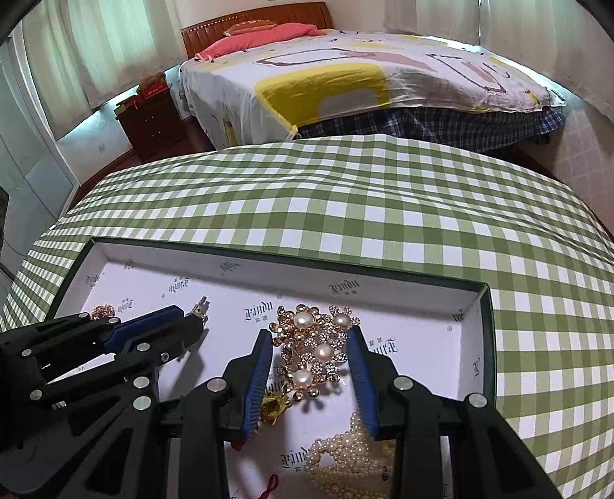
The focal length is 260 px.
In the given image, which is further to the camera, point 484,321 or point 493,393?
point 484,321

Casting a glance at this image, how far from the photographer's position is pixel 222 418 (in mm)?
62

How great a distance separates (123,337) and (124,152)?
8.267 ft

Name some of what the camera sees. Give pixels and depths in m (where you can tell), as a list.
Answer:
- pearl strand [350,462]
- shallow white-lined box [481,362]: 0.091 m

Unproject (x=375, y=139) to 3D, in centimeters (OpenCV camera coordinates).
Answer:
(8.6, -14.0, 29.4)

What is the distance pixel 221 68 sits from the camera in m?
0.528

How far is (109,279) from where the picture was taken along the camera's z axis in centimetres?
19.5

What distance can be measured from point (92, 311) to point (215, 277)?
146 mm

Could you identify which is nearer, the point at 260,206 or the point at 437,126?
the point at 260,206

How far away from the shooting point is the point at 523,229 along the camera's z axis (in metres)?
0.161

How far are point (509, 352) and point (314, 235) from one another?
0.156 metres

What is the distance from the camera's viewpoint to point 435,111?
1.374ft

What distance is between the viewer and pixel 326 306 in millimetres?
148

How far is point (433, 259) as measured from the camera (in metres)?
0.156

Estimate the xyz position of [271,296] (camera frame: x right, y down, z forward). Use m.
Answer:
(-0.022, 0.029, 0.158)

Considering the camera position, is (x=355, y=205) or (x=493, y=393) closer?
(x=493, y=393)

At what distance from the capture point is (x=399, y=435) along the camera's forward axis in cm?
5.7

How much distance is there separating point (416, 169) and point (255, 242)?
7.71 inches
